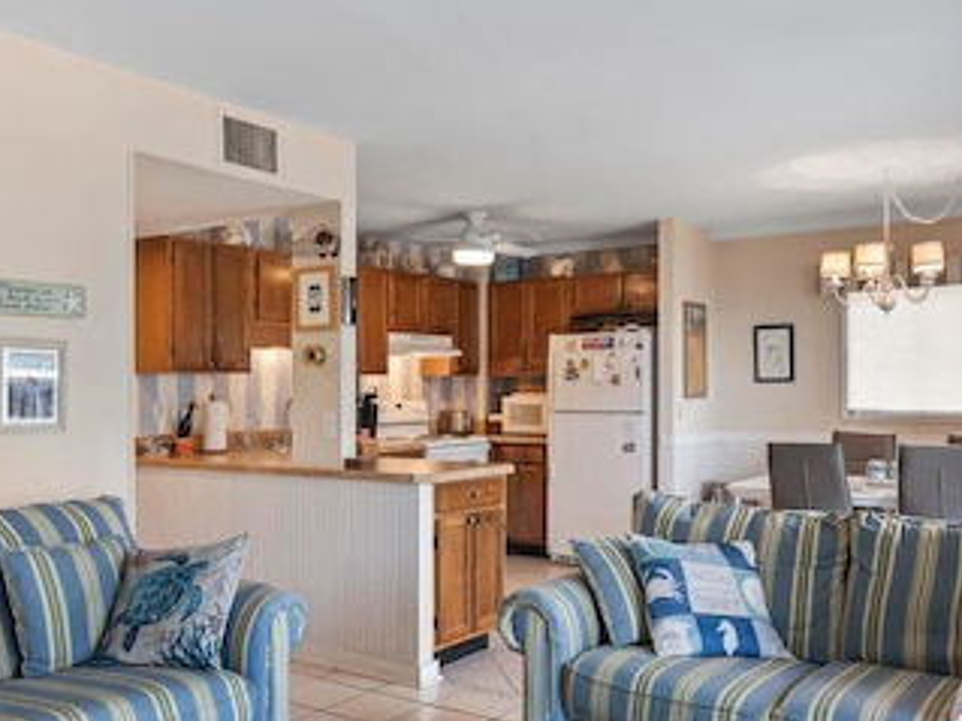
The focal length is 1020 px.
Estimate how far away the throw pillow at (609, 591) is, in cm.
312.5
